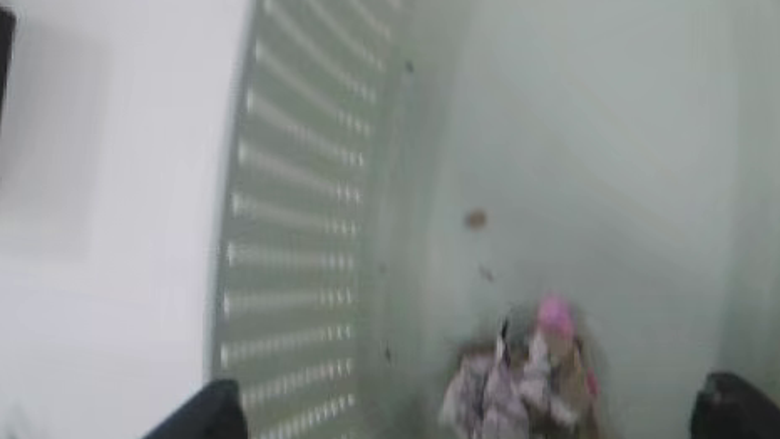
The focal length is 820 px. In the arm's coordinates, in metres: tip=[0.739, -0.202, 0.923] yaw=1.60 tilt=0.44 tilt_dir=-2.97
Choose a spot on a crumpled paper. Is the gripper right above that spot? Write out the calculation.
Crumpled paper: at (521, 387)
Spot straight below the gripper: (486, 317)
Offset right in the image ≈ 0.010 m
Offset up in the image ≈ -0.018 m
Image right, in the arm's axes = (cos(yaw), sin(yaw)) = (cos(1.60), sin(1.60)) = (-0.029, 1.000)
Image up, in the arm's axes = (-sin(yaw), cos(yaw)) = (-1.000, -0.029)
Move = offset right · image right + offset up · image up = 0.010 · (-0.029, 1.000) + (-0.018) · (-1.000, -0.029) = (0.018, 0.011) m
Target = tip + move = (0.739, -0.202) + (0.018, 0.011) = (0.757, -0.191) m
Length of the move = √(0.018² + 0.011²) = 0.021 m
Lined up (within 0.02 m)? 0.021 ≥ 0.02, so no
